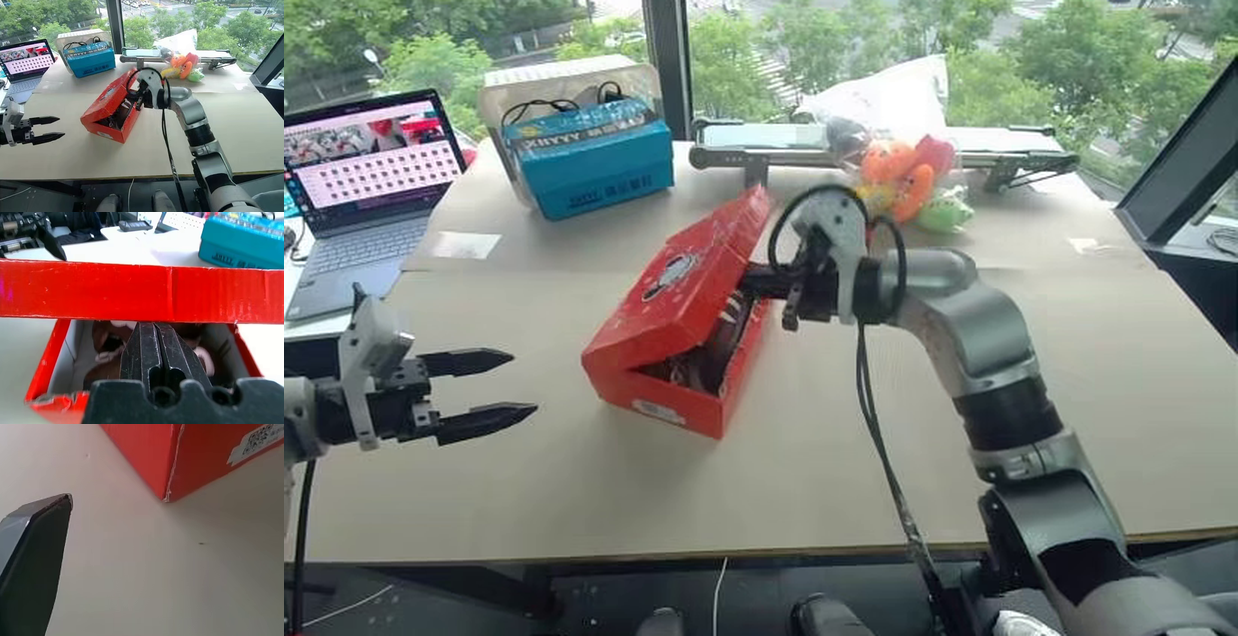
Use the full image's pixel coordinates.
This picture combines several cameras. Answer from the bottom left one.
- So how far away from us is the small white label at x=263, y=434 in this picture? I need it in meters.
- 0.163 m
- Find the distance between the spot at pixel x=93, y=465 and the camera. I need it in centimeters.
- 17.6 cm
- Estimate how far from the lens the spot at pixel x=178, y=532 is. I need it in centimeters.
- 15.8 cm
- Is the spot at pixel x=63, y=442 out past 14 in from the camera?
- no
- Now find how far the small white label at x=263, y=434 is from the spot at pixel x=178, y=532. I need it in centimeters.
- 6.3 cm
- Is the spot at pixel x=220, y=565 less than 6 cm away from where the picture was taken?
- no
